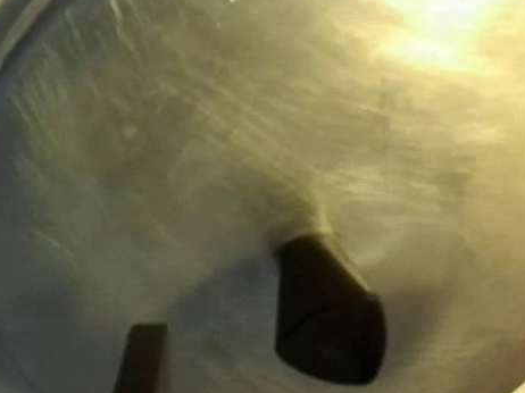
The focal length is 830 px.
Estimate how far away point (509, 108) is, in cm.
17.4
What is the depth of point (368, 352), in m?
0.160
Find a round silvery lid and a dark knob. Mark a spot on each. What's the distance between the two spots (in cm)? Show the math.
Round silvery lid: at (305, 81), depth ≈ 16.5 cm
Dark knob: at (330, 308), depth ≈ 15.7 cm
Offset in the image plane ≈ 4.5 cm
Depth offset = 16.5 - 15.7 = 0.8 cm
Total distance = sqrt(offset in the image plane^2 + depth offset^2) = sqrt(4.5^2 + 0.8^2) = 4.6 cm
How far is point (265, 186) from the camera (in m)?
0.176
